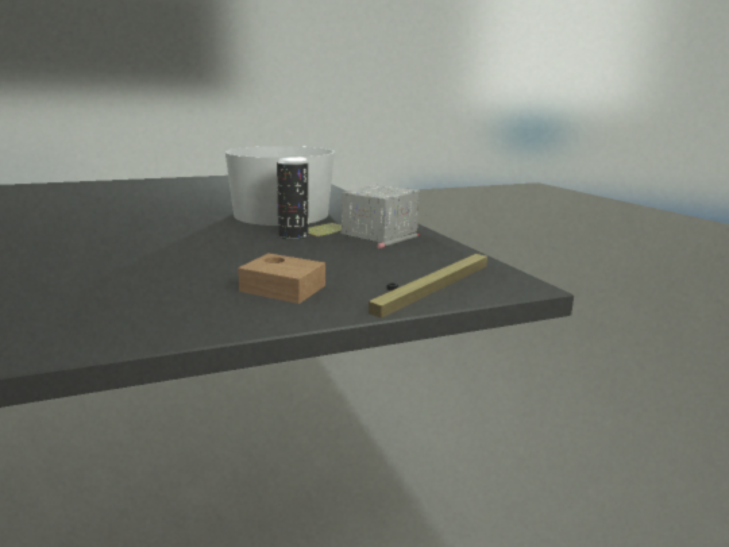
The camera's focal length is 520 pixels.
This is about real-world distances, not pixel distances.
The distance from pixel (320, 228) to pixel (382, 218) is 143 millimeters.
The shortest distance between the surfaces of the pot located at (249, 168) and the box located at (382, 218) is 88 millimeters.
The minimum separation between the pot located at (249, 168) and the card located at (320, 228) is 29 millimeters.
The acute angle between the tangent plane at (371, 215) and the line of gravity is 0°.
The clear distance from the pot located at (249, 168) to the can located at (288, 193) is 43 millimeters.
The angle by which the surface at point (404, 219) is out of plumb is 0°.
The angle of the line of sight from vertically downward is 71°.
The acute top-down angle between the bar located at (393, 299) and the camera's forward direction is 38°.
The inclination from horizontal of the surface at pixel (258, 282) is 90°.
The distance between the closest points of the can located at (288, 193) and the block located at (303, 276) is 177 millimeters.
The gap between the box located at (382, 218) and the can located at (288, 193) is 59 millimeters.
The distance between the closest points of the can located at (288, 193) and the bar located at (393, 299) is 274 millimeters.
